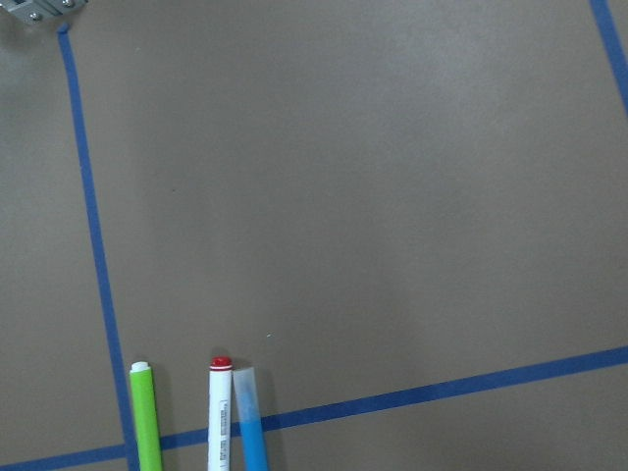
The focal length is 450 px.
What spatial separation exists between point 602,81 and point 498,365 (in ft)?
0.647

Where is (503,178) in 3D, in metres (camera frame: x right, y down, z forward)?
(0.127, -0.037, 0.303)

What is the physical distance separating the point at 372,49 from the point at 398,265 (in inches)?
6.27

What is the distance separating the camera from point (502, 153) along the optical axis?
0.999 ft

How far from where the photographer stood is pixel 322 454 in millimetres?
310

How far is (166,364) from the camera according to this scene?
1.127ft

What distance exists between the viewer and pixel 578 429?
10.95 inches

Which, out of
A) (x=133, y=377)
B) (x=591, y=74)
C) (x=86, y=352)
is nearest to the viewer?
(x=591, y=74)

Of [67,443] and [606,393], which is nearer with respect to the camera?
[606,393]

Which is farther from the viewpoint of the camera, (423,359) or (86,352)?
(86,352)

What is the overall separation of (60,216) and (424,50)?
319 millimetres

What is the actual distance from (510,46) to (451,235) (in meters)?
0.136

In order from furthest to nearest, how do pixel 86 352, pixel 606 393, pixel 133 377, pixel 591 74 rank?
pixel 86 352, pixel 133 377, pixel 591 74, pixel 606 393

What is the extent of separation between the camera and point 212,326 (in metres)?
0.338

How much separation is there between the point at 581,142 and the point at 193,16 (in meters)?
0.306

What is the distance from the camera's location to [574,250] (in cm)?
28.9

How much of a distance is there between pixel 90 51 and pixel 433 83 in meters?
0.289

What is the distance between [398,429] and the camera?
0.989 ft

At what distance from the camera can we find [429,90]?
12.59 inches

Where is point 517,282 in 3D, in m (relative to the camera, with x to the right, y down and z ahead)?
(0.133, 0.031, 0.295)

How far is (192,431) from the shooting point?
1.092ft

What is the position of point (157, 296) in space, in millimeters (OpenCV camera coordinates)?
(-121, 49, 351)

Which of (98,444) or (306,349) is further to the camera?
(98,444)
